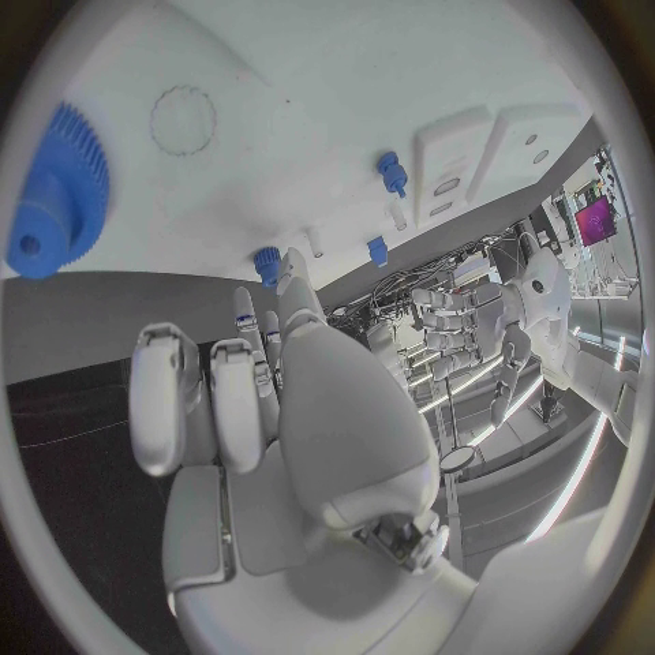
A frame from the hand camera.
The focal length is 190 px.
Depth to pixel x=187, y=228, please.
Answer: 7.7cm
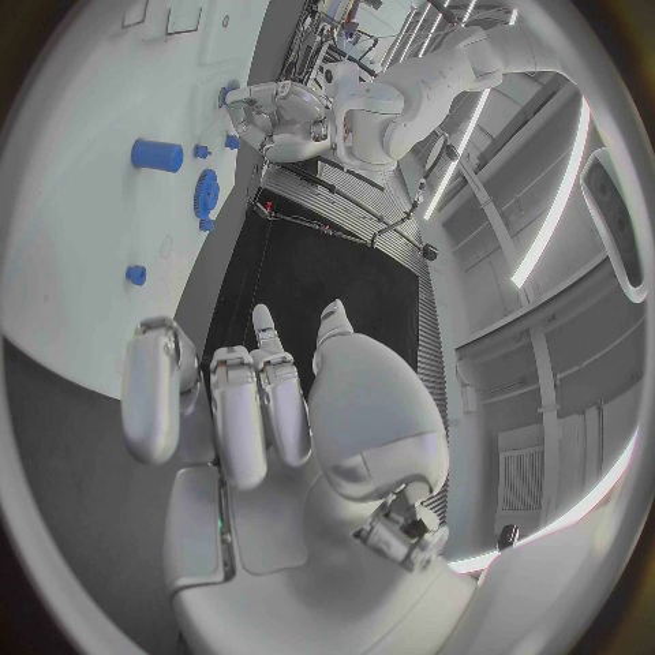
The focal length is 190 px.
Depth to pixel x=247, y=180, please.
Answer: 47.0cm
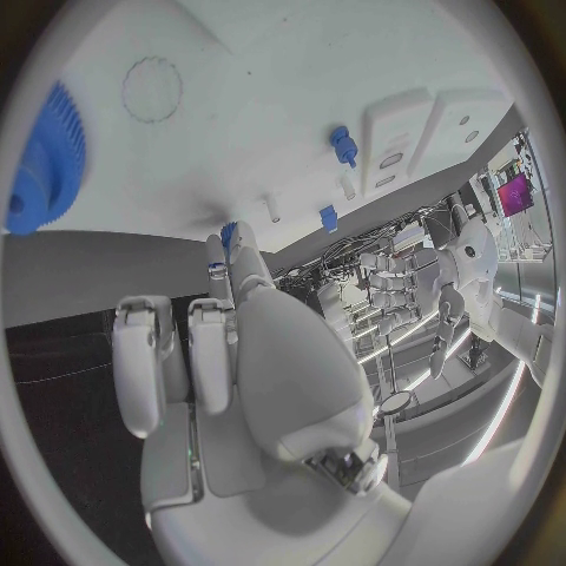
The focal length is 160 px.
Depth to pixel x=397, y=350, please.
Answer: 364.1cm
